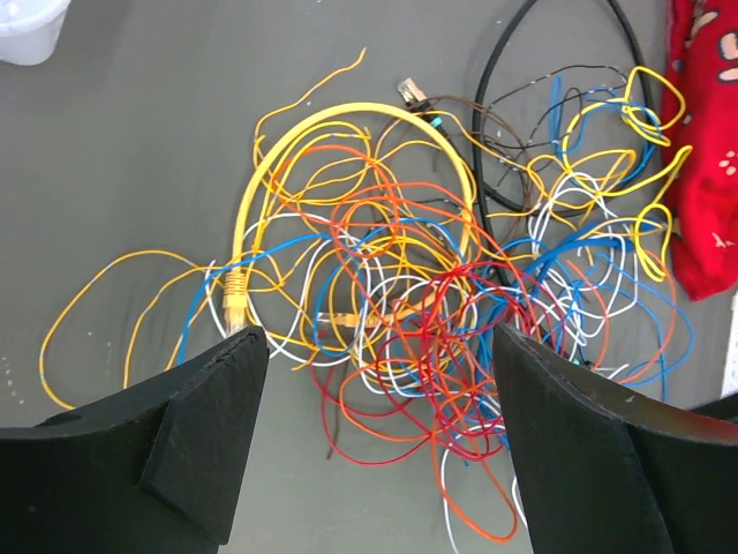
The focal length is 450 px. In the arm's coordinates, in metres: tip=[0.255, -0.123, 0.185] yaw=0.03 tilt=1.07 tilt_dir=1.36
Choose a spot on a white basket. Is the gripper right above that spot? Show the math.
White basket: pixel (24, 45)
Spot straight below the gripper: (281, 341)
Offset right in the picture ≈ -0.150 m
Offset up in the picture ≈ 0.157 m
Picture right, in the arm's axes = (cos(yaw), sin(yaw)) = (cos(0.03), sin(0.03)) = (1.000, 0.030)
Picture up, in the arm's axes = (-sin(yaw), cos(yaw)) = (-0.030, 1.000)
Move = offset right × picture right + offset up × picture up = -0.150 × (1.000, 0.030) + 0.157 × (-0.030, 1.000) = (-0.155, 0.152) m
Goal = tip + move = (0.255, -0.123) + (-0.155, 0.152) = (0.100, 0.029) m
Distance to move = √((-0.155)² + 0.152²) = 0.217 m
Lined up (within 0.02 m)? 0.217 ≥ 0.02, so no
